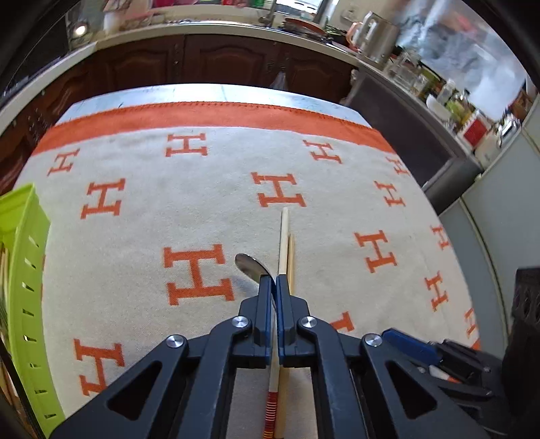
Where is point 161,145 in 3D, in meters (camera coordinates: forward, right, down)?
(0.199, -0.121, -0.094)

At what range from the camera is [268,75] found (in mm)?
677

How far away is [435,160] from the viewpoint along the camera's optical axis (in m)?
0.471

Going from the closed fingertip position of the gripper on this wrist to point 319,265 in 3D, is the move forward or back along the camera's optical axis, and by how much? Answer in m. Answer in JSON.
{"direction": "forward", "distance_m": 0.040}

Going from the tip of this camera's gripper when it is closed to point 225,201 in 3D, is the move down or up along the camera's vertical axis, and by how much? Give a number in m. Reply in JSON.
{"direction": "up", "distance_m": 0.059}

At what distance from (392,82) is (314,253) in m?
0.787

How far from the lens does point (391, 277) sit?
0.602 feet

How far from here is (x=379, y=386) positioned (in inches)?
1.66

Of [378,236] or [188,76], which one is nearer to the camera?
[378,236]

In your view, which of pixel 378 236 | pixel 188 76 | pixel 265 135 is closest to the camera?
pixel 378 236

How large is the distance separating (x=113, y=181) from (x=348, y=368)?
229mm

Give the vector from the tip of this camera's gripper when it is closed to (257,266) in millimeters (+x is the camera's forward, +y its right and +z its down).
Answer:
(3, -7, -10)

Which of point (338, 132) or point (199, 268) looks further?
point (338, 132)

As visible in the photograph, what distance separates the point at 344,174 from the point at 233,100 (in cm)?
21.6

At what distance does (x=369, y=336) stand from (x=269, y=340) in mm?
40

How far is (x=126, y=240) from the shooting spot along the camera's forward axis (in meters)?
0.138

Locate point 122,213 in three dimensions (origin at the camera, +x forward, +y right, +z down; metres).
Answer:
(0.147, -0.128, -0.013)

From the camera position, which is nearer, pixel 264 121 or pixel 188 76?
pixel 264 121

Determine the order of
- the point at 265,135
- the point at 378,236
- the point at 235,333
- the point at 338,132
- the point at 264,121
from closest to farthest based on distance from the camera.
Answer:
the point at 235,333 → the point at 378,236 → the point at 265,135 → the point at 264,121 → the point at 338,132

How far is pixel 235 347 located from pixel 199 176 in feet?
0.532

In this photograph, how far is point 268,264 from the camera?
16.0cm

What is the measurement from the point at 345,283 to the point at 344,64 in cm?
96.8

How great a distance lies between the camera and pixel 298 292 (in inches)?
6.04

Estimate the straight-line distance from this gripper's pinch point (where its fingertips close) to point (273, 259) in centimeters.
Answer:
3.4

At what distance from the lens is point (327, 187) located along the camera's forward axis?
8.86 inches

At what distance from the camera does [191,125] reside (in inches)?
8.96

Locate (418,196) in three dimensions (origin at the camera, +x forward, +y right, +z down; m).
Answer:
(0.290, 0.261, -0.057)
